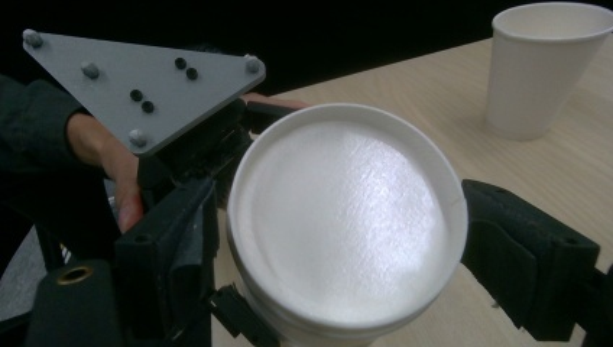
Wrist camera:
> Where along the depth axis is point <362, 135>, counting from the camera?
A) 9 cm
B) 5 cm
A)
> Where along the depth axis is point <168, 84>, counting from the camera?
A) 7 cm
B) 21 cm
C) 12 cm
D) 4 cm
C)
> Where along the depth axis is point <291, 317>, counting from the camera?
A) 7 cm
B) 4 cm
A)
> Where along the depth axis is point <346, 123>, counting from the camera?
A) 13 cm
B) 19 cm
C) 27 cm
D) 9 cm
D)
